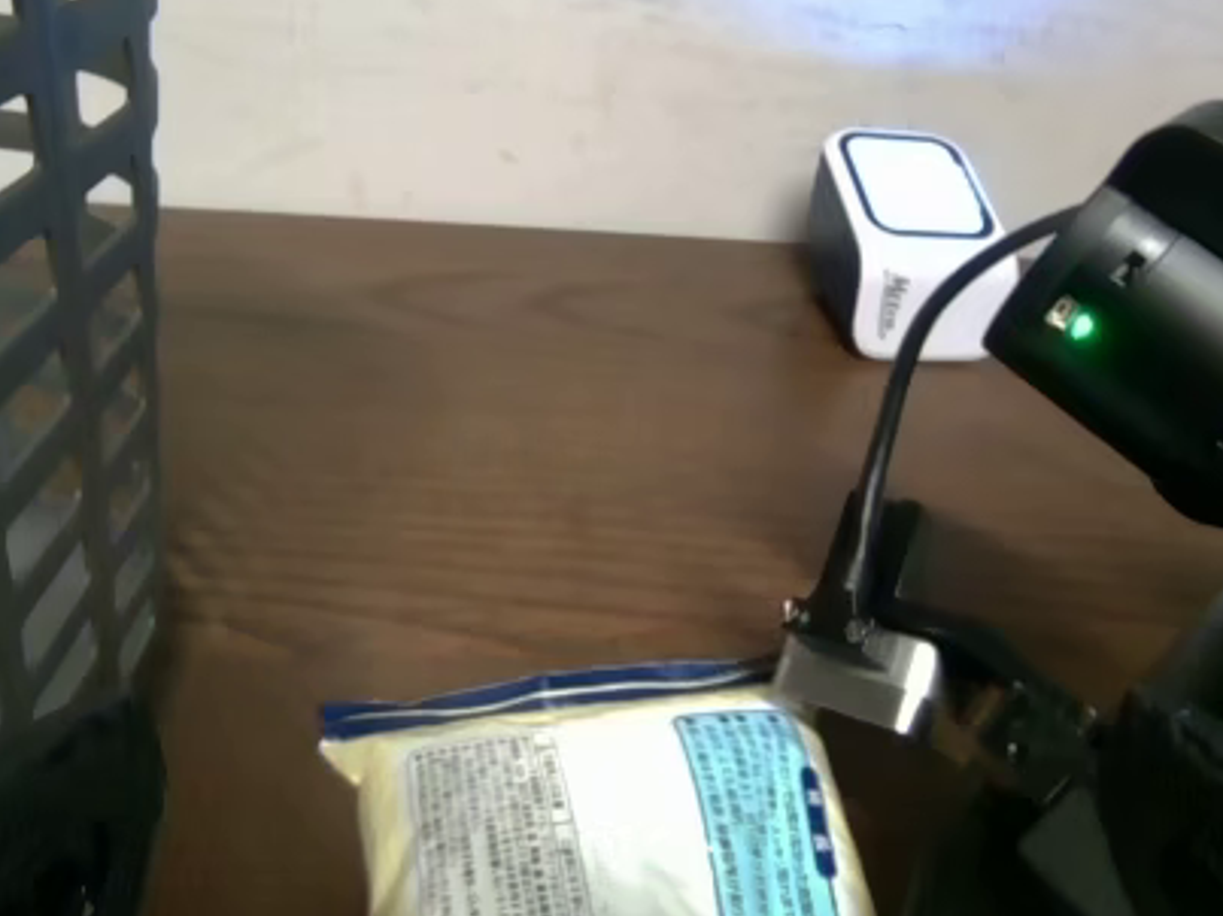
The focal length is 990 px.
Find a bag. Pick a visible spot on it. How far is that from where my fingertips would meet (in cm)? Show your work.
Where the fingertips would meet: at (612, 748), depth: about 9.5 cm
Bag: at (617, 823), depth: about 23.0 cm
Ahead = object depth - fingertip depth = 23.0 - 9.5 = 13.5 cm
Right of the fingertips: about 0.0 cm
Down from the fingertips: about 6.5 cm
Total distance = sqrt(ahead^2 + right^2 + down^2) = sqrt(13.5^2 + 0.0^2 + 6.5^2) = 15.0 cm
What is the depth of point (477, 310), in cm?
50.3
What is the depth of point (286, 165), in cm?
55.6
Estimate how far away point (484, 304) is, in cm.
51.0
